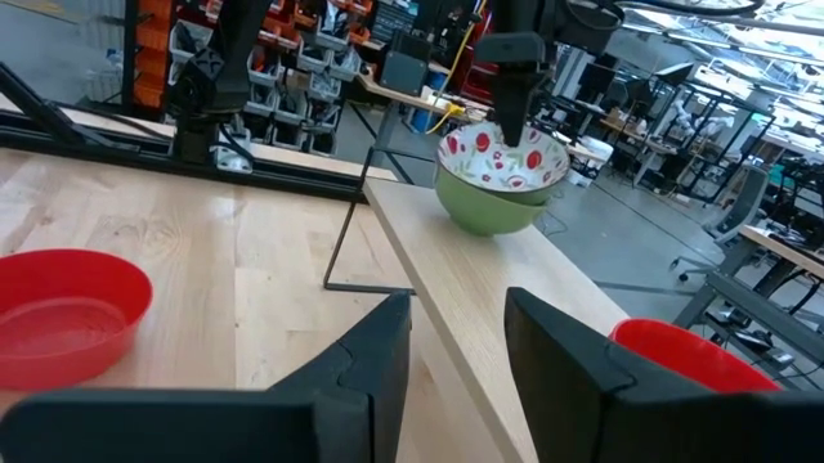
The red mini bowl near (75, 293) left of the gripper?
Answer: yes
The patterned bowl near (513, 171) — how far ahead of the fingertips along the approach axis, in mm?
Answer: 327 millimeters
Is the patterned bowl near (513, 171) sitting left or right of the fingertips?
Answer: right
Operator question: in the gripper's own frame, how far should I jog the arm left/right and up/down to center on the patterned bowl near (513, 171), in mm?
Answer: 90 millimeters to the right, then 35 millimeters down
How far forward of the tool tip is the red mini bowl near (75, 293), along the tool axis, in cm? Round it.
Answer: 21 centimeters
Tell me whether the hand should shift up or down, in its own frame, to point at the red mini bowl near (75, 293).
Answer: down
